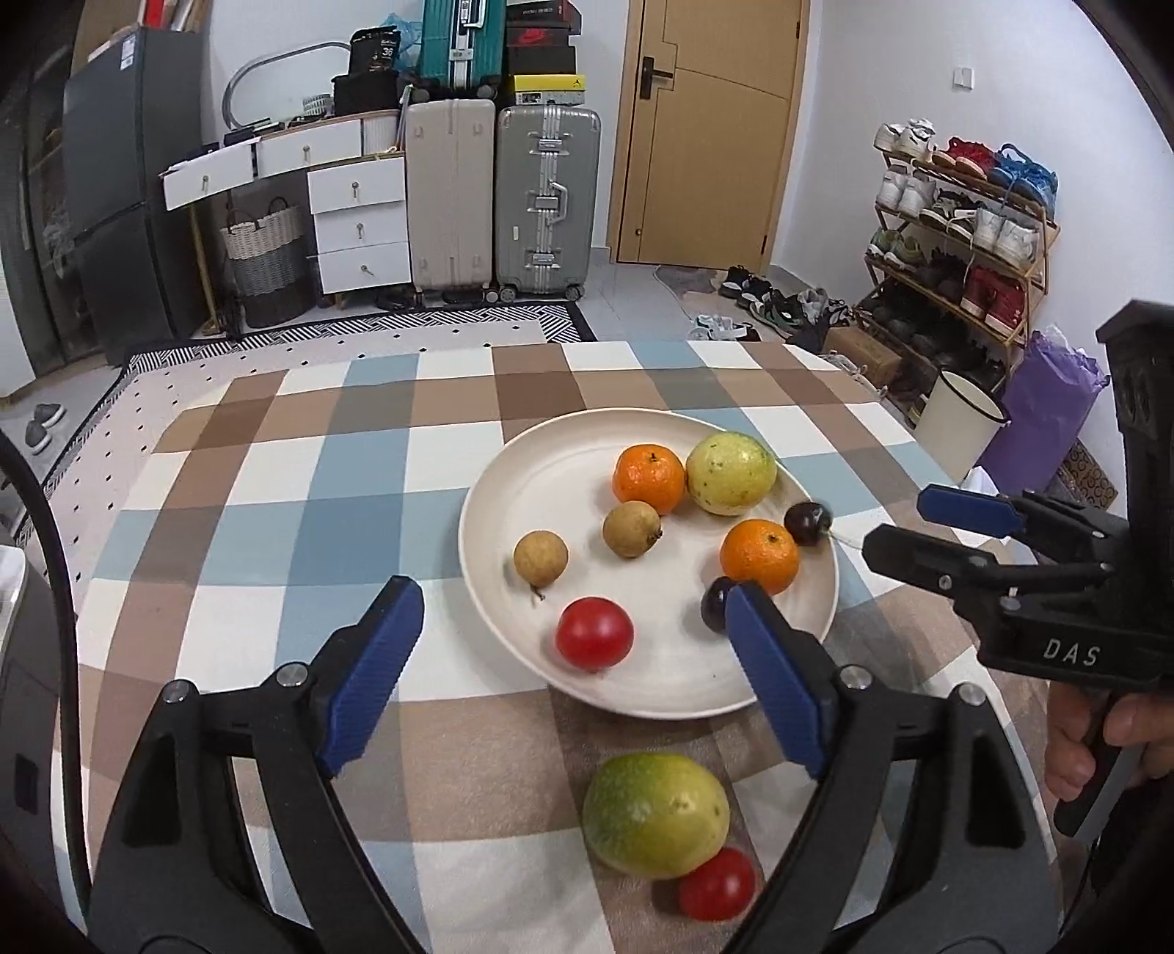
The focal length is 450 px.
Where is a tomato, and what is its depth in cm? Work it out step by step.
Location: (593, 637)
Opposite edges: (555, 634), (633, 634)
Size in the image = 633 − 555 = 78 px
Physical size ≈ 3.5 cm
Depth = focal length × physical size / size in the image = 450 × 3.5 / 78 = 20.2 cm
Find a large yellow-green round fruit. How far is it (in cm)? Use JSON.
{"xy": [654, 809], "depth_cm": 11.9}
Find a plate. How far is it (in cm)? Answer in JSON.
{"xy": [548, 478], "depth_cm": 29.6}
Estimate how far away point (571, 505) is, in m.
0.28
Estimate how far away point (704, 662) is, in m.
0.21
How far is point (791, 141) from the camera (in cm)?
187.2
